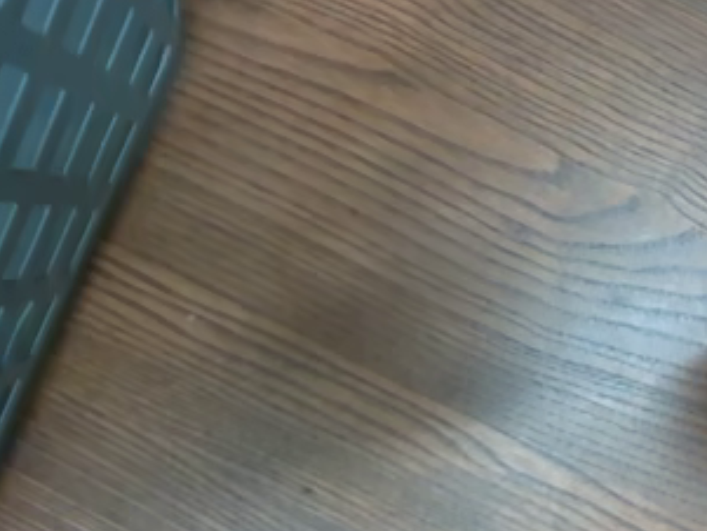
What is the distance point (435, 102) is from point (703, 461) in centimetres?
20.2

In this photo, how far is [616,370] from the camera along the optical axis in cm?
32.8

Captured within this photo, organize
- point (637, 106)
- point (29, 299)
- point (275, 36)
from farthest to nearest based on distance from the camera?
point (275, 36) → point (637, 106) → point (29, 299)

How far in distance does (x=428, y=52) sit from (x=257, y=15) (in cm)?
7.6

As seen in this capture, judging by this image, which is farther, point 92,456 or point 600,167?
point 92,456

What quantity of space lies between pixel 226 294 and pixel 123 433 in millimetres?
79

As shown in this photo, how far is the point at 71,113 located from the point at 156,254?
102 mm

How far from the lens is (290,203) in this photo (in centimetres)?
34.9

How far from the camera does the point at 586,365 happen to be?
33.0 cm

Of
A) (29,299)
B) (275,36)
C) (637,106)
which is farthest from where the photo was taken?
(275,36)

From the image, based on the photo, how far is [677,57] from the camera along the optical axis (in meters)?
0.326

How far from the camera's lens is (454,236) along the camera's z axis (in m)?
0.339

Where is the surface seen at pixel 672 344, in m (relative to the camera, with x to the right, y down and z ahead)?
(0.143, 0.035, 0.324)

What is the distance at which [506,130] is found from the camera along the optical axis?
33.6 cm

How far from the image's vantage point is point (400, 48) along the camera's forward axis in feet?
1.125

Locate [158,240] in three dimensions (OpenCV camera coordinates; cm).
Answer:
(-8.4, -1.0, 35.6)

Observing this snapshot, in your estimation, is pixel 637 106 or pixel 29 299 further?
pixel 637 106

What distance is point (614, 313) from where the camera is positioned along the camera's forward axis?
0.328 meters

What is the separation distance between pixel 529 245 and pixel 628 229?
45mm

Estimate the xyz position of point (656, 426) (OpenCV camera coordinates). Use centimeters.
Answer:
(13.6, 7.2, 32.5)

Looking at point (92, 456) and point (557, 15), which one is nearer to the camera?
point (557, 15)

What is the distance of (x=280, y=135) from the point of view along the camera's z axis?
35.0 cm

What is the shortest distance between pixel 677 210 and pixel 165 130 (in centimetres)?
22.9
